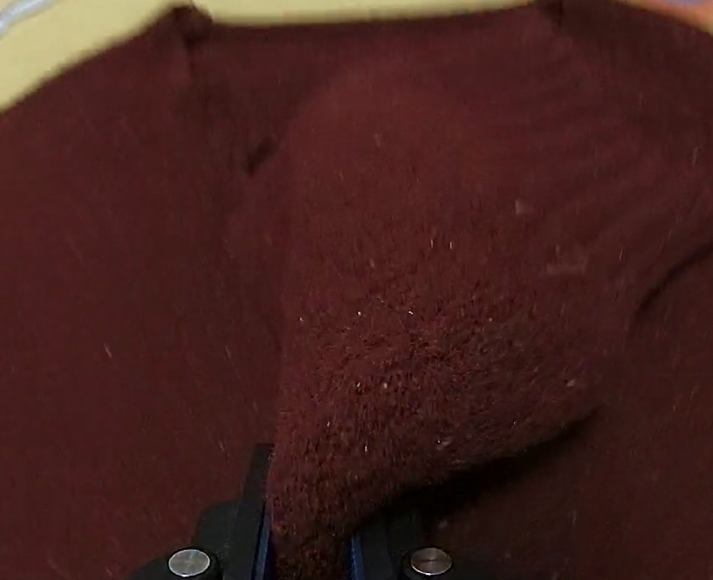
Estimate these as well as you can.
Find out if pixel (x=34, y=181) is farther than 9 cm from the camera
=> Yes
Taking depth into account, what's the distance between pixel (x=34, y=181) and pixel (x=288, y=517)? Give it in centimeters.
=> 21 cm or so.
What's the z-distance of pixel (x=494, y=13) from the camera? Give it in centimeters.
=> Roughly 18 cm from the viewpoint.
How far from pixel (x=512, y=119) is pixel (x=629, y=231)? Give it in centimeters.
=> Estimated: 5 cm.
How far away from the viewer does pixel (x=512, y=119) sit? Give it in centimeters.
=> That's 15 cm.
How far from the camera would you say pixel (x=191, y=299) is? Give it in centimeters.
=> Around 17 cm.
